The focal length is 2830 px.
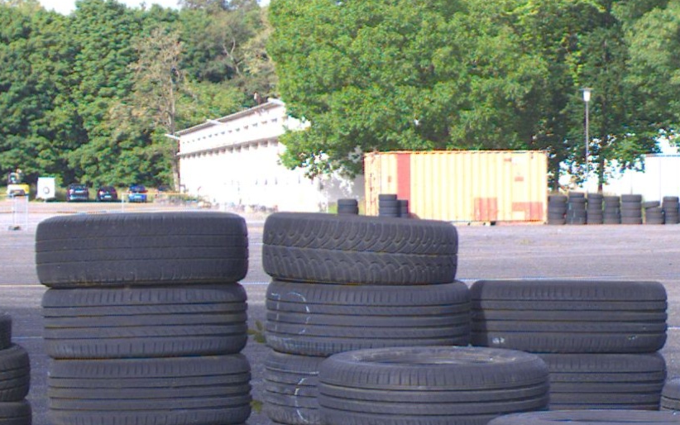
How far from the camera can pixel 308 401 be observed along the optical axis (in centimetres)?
879

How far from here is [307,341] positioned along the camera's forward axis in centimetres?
878

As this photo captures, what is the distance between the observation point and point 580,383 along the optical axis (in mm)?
8849

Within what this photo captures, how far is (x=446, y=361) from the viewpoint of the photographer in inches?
344

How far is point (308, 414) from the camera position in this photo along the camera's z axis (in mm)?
8783

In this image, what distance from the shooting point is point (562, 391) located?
8.87 m
